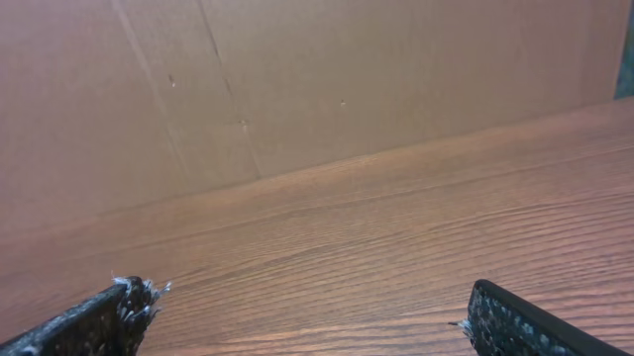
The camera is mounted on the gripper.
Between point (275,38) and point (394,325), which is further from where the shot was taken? point (275,38)
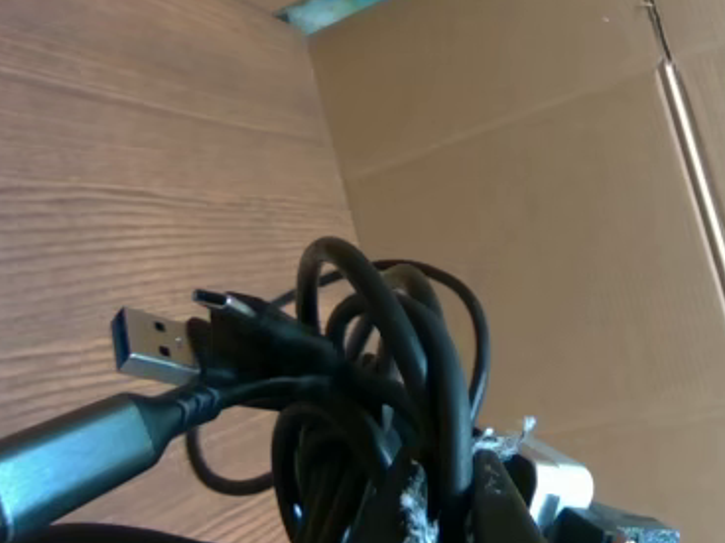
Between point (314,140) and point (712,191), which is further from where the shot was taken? point (314,140)
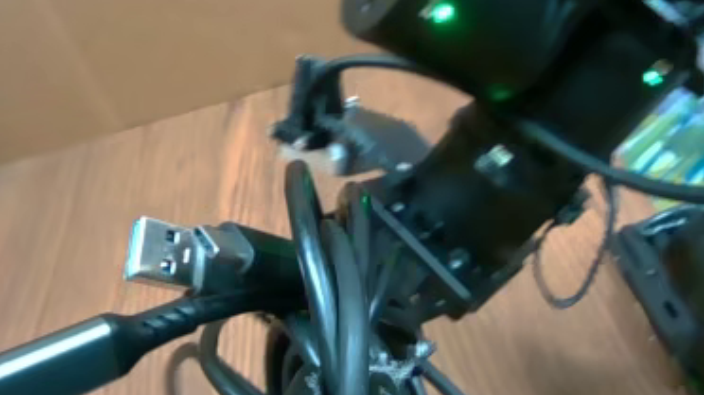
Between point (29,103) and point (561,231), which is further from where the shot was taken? point (29,103)
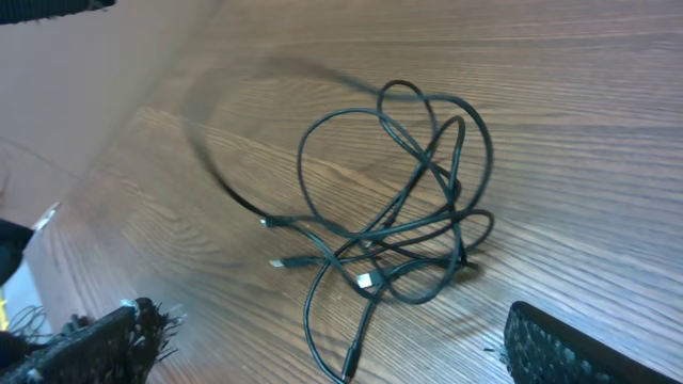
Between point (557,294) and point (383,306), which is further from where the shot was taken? point (383,306)
